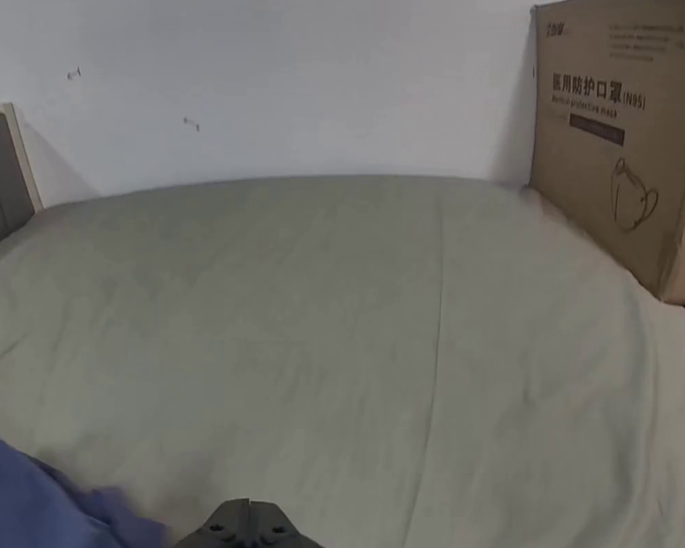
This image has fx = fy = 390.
The range from the camera to point (387, 100) is 0.973 metres.
Between point (460, 435) and point (239, 259), the nearer to the camera turns out to be point (460, 435).
For point (272, 465) versus point (401, 347), the deeper object is point (401, 347).
In camera coordinates, point (372, 493) has a depth of 0.243 metres.
